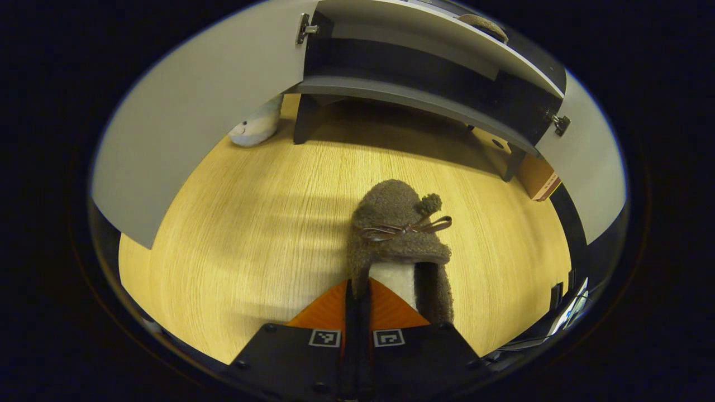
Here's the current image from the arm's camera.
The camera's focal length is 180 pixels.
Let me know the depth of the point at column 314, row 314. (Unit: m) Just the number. 0.086
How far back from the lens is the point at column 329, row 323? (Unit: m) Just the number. 0.077
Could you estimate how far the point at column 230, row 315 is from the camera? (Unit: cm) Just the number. 12.8
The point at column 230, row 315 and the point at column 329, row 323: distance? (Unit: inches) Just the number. 6.3
